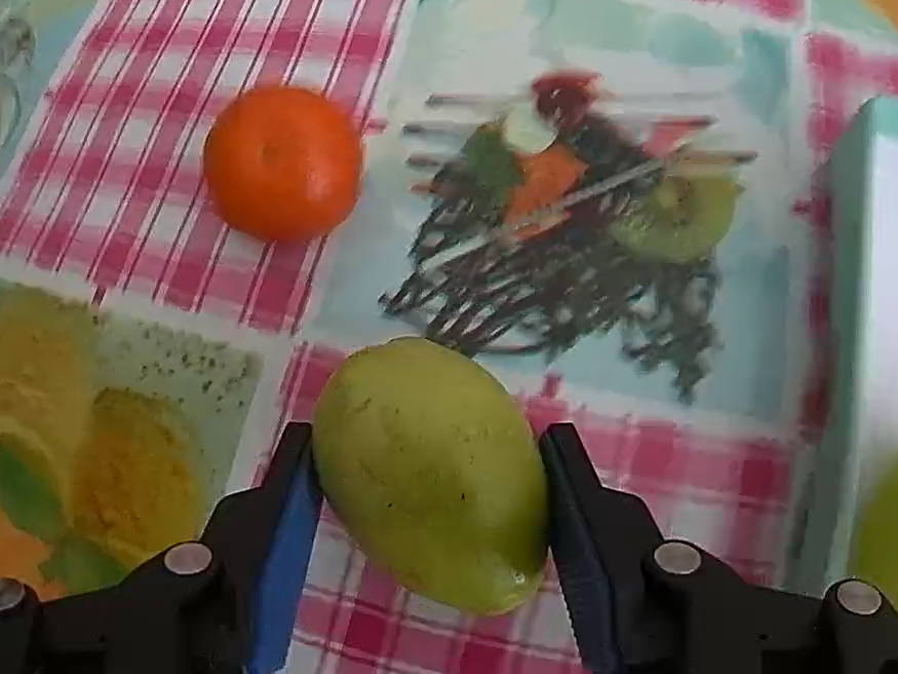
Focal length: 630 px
Question: Based on the photo, is the orange seen at 284,161 too wide to grip with fingers that open to 9 cm?
Answer: no

Question: If the green mango seen at 433,473 were picked up and set down at the orange seen at 284,161, which way would it have moved across the image: left or right?
Answer: left

Question: The green mango seen at 433,473 remains still. In the picture, must the orange seen at 284,161 travel down or up to get to it?
Answer: down

